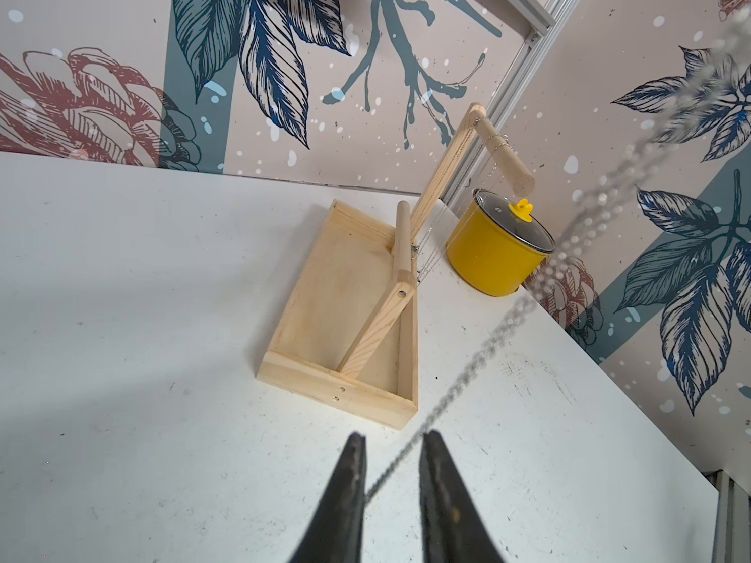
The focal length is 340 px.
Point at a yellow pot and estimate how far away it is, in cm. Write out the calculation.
Location: (500, 242)
Opposite edges: (461, 276), (529, 204)
Apparent size = √((529 - 461)² + (276 - 204)²) = 99 px
Actual size ≈ 16.7 cm
Distance = focal length × actual size / apparent size = 340 × 16.7 / 99 = 57.4 cm
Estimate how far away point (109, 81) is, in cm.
40.8
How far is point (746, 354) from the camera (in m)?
0.527
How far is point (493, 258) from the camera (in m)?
0.578
